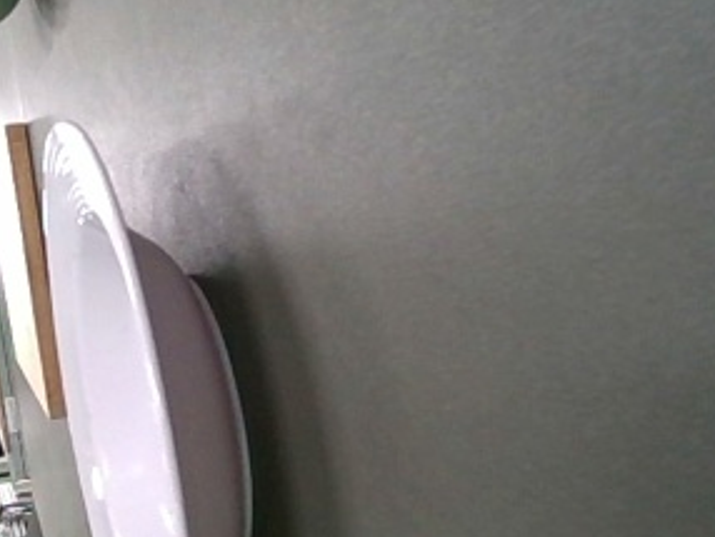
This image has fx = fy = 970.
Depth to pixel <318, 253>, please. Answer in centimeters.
21.8cm
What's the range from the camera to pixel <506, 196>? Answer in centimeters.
14.9cm
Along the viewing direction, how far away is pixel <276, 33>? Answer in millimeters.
225mm
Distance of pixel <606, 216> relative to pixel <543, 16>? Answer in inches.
1.1in
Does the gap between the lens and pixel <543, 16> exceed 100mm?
yes
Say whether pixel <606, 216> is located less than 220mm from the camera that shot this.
yes
